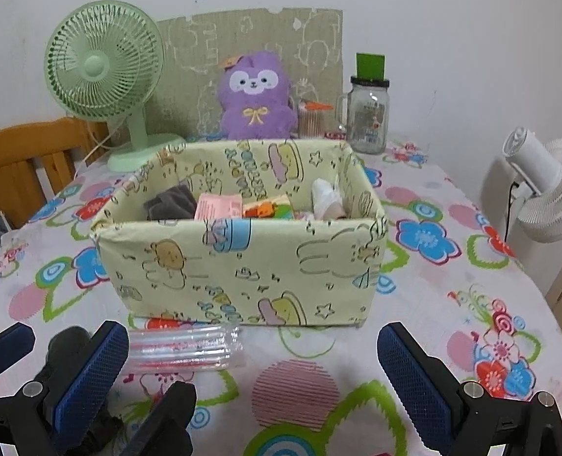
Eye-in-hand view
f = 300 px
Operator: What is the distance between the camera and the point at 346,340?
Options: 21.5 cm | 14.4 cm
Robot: 21.5 cm
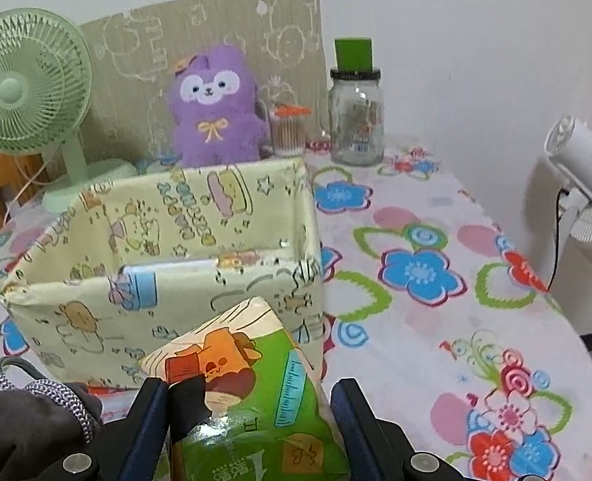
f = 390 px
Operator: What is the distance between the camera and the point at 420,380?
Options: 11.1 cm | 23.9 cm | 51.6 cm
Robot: 23.9 cm
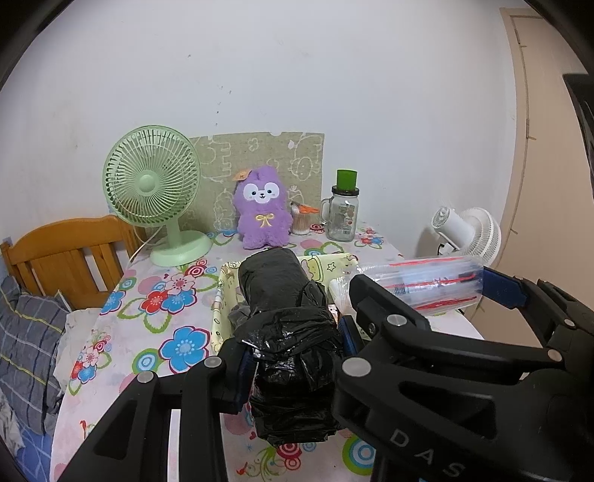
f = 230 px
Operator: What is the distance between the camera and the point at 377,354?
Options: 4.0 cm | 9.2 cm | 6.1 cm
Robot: 6.1 cm
